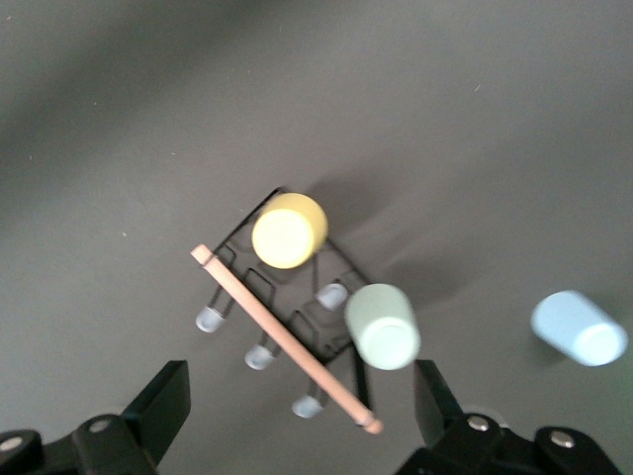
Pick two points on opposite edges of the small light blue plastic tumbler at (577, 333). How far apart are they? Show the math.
Actual size ≈ 7.6 cm
Opposite edges: (563, 353), (597, 306)
Size in pixels = √((597 − 563)² + (353 − 306)²) = 58 px
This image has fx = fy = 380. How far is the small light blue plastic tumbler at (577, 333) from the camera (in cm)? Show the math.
Distance from the camera = focal length × actual size ÷ size in pixels = 380 × 7.6 ÷ 58 = 49.8 cm
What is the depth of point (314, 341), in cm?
54.7
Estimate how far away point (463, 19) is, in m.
0.451
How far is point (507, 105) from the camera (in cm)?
47.4
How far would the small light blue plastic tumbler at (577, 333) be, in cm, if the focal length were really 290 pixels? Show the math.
Distance from the camera = focal length × actual size ÷ size in pixels = 290 × 7.6 ÷ 58 = 38.0 cm
